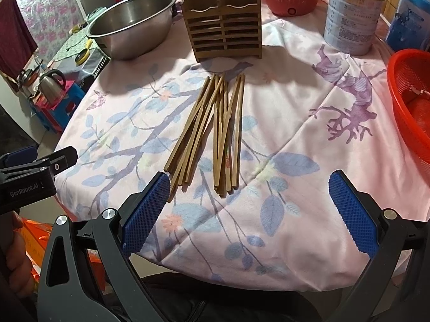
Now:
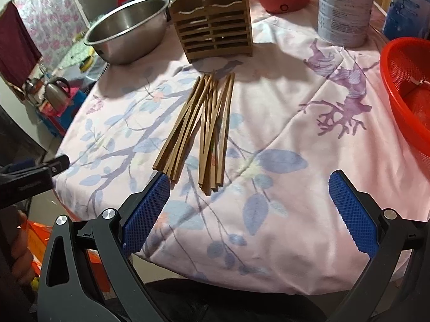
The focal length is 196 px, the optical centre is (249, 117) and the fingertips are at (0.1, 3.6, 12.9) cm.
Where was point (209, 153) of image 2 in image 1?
[224, 155]
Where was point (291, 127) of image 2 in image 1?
[303, 132]
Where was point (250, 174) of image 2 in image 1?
[264, 176]
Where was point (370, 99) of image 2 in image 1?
[375, 107]
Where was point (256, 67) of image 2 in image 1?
[266, 70]
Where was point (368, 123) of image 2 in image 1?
[374, 129]
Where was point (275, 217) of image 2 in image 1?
[291, 218]
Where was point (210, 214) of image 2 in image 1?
[227, 216]
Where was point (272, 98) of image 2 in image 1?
[283, 102]
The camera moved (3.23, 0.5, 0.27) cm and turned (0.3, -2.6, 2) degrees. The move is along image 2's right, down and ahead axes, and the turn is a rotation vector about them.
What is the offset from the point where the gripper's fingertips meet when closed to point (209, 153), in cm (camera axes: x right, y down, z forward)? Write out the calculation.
Match in image 1: (224, 155)
Lens distortion: small
With the camera's turn undone = (224, 155) rotated by (-0.3, 2.6, -2) degrees = (234, 157)
Parallax in x = 234 - 209 = 25 px
Pixels from centre = 234 - 249 = -15 px
Depth = (focal length × move right - pixels from centre × move ahead) / parallax = (196 × 3.23 - (-15) × 0.27) / 25 = (633.08 - (-4.05)) / 25 = 637.13 / 25 = 25.5 cm
Right of the camera = (x - centre x) × depth / focal length = (209 - 249) × 25.5 / 196 = -5.2 cm
Down from the camera = (y - centre y) × depth / focal length = (153 - 117) × 25.5 / 196 = 4.7 cm
From the fingertips = (right, down, depth) - fingertips = (-5.2, 4.7, 25.5) - (0.1, 3.6, 12.9) = (-5.3, 1.1, 12.6) cm
Is that point where the fingertips would close? no
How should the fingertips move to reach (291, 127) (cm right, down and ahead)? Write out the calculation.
Match in image 1: (303, 132)
Lens distortion: small
With the camera's turn undone = (303, 132) rotated by (-0.3, 2.6, -2) degrees = (313, 131)
Parallax in x = 313 - 291 = 22 px
Pixels from centre = 313 - 249 = 64 px
Depth = (focal length × move right - pixels from centre × move ahead) / parallax = (196 × 3.23 - 64 × 0.27) / 22 = (633.08 - 17.28) / 22 = 615.8 / 22 = 28.0 cm
Right of the camera = (x - centre x) × depth / focal length = (291 - 249) × 28.0 / 196 = 6.0 cm
Down from the camera = (y - centre y) × depth / focal length = (127 - 117) × 28.0 / 196 = 1.4 cm
From the fingertips = (right, down, depth) - fingertips = (6.0, 1.4, 28.0) - (0.1, 3.6, 12.9) = (5.9, -2.2, 15.1) cm
Is that point where the fingertips would close? no
